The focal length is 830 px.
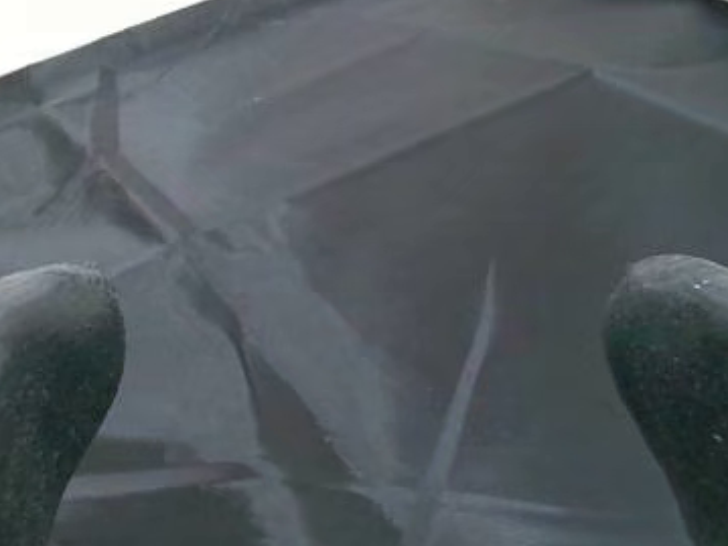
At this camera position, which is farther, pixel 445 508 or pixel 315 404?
pixel 315 404

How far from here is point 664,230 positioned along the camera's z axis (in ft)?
1.000

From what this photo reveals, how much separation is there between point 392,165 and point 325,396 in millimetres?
150

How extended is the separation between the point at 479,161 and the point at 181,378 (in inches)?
6.80

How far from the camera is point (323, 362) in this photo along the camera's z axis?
10.33 inches

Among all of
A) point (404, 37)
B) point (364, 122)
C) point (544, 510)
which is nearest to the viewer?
point (544, 510)

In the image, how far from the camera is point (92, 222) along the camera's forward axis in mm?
350

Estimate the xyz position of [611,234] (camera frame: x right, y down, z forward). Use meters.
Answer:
(0.089, -0.014, 0.306)

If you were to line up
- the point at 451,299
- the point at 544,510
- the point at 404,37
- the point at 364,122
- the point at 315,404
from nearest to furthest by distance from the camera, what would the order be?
the point at 544,510 < the point at 315,404 < the point at 451,299 < the point at 364,122 < the point at 404,37

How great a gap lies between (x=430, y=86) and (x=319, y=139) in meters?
0.077

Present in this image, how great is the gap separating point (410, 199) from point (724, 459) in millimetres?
266

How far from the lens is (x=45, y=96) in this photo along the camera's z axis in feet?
1.516

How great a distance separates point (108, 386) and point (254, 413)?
154 millimetres

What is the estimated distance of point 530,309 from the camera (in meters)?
0.274

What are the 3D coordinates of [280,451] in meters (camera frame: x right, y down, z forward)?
(-0.024, 0.050, 0.232)

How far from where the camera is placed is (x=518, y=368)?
0.251m

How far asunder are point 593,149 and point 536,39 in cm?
14.0

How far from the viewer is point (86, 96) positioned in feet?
1.512

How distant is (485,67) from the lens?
0.452 meters

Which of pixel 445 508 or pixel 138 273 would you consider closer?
pixel 445 508

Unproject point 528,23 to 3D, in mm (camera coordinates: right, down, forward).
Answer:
(98, -150, 502)

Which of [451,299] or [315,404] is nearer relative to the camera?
[315,404]

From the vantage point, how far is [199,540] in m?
0.209
